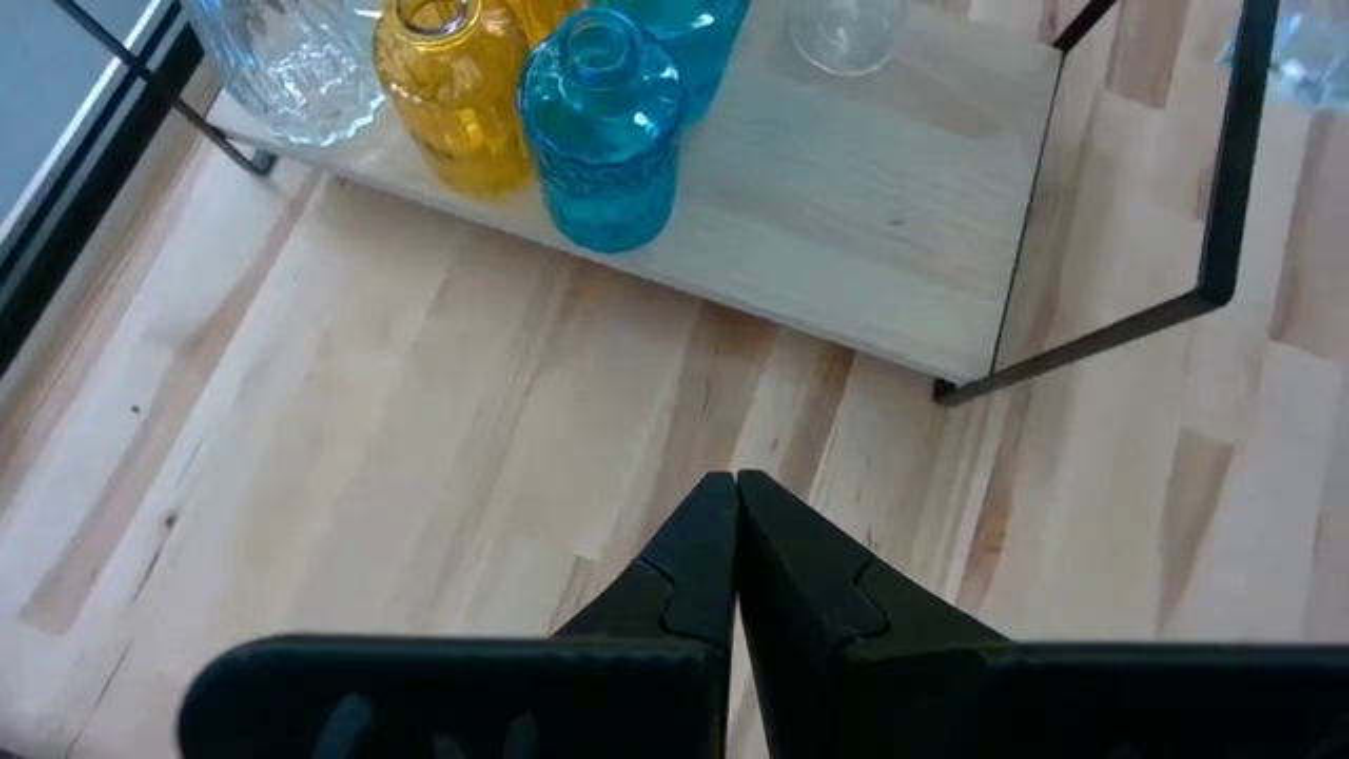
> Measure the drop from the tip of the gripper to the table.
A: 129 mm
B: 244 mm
B: 244 mm
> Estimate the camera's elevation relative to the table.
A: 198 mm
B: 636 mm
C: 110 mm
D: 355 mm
D: 355 mm
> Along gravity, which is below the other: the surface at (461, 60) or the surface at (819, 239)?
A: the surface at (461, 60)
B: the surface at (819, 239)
B: the surface at (819, 239)
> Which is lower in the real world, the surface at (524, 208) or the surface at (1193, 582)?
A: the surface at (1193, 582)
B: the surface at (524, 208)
A: the surface at (1193, 582)
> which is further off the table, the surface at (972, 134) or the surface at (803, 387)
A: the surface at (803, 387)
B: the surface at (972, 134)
B: the surface at (972, 134)
